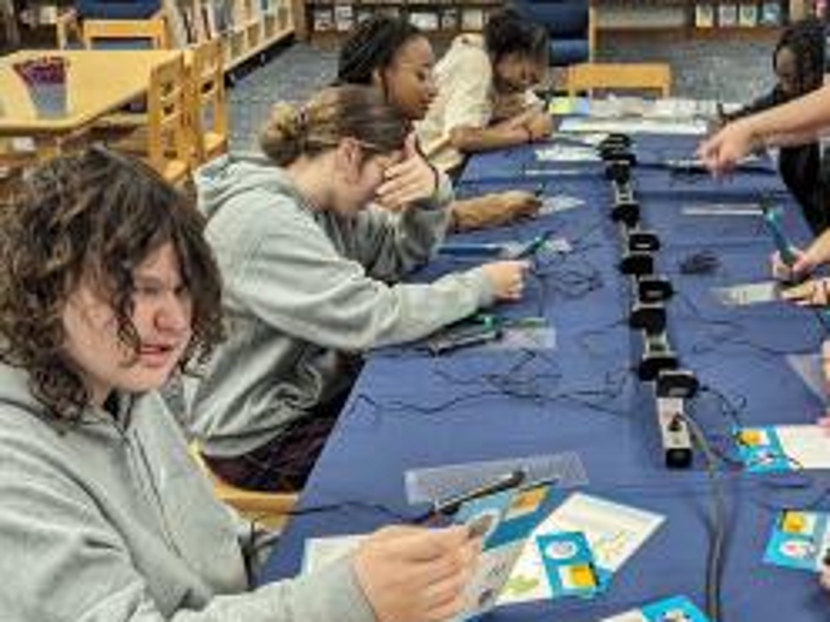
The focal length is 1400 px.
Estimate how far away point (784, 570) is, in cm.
166.9
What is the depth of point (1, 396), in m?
1.47
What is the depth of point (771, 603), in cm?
160.9
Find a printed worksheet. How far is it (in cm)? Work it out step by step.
Position in the image: (597, 536)
Edge pixels: (500, 596), (644, 509)
Apparent span = sqrt((644 - 500)^2 + (596 - 509)^2) = 168 px
Physical span: about 21.1 cm
Depth = focal length * physical span / apparent span = 1400 * 21.1 / 168 = 175.8 cm
